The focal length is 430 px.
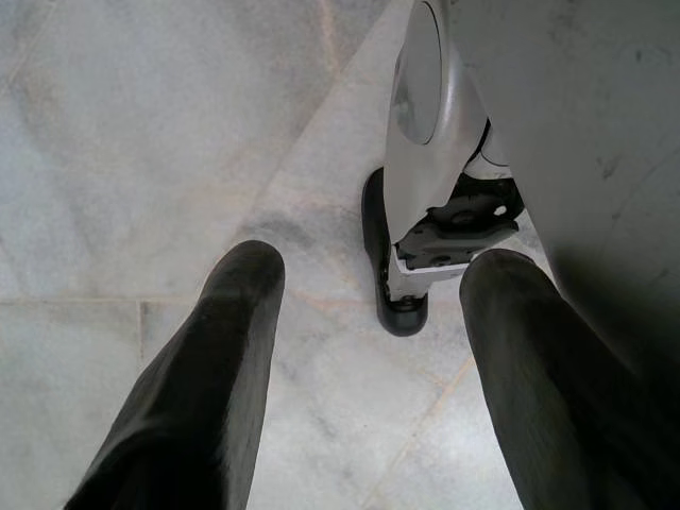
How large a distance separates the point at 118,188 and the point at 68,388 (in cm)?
26.5

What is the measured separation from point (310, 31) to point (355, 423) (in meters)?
0.480

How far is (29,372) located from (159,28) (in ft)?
1.512

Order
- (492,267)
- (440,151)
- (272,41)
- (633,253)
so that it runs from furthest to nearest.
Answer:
(272,41)
(440,151)
(492,267)
(633,253)

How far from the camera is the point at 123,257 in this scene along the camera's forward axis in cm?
53.7

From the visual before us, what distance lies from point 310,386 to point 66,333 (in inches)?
12.53

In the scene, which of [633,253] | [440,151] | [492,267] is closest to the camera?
[633,253]

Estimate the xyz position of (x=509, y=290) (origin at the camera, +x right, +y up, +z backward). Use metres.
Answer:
(0.032, -0.007, -0.083)

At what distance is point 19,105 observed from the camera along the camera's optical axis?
1.696ft

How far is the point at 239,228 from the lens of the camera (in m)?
0.533

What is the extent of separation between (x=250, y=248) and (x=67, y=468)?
2.064 ft

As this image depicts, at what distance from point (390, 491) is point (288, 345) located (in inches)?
8.95

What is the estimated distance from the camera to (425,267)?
336 mm

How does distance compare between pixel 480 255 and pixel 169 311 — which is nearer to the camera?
pixel 480 255

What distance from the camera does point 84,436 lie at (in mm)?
552

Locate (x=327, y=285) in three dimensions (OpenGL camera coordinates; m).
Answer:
(-0.017, -0.036, -0.537)

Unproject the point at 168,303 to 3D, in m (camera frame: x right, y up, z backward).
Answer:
(-0.217, -0.059, -0.540)

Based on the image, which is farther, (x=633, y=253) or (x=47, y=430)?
(x=47, y=430)

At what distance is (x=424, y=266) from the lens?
33.2cm

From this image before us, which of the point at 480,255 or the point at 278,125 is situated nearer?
the point at 480,255

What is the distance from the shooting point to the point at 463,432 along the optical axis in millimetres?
538

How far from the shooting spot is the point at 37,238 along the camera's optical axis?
53.7 centimetres

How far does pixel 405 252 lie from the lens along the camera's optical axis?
30.4cm
